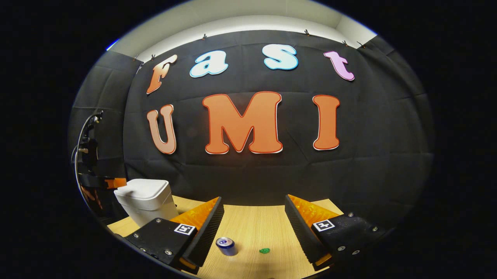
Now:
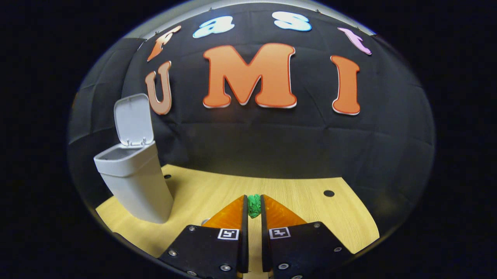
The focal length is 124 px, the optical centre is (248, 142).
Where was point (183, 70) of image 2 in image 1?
[184, 113]
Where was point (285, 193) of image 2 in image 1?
[278, 217]
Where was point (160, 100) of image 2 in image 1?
[165, 141]
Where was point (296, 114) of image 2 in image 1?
[282, 156]
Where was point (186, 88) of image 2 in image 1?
[188, 133]
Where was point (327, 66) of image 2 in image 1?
[309, 109]
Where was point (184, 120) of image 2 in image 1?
[188, 162]
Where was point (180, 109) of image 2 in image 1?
[184, 151]
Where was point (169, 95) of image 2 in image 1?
[173, 138]
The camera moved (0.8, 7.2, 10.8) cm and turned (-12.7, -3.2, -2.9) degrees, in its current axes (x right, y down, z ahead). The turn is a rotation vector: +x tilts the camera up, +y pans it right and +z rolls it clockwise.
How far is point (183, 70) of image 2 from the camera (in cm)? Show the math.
Same point in image 1: (184, 113)
Lens distortion: too large to triangulate
Depth by eye: about 39.3 cm
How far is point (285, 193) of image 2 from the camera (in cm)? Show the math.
Same point in image 1: (278, 217)
Lens distortion: too large to triangulate
Depth by eye: about 43.7 cm
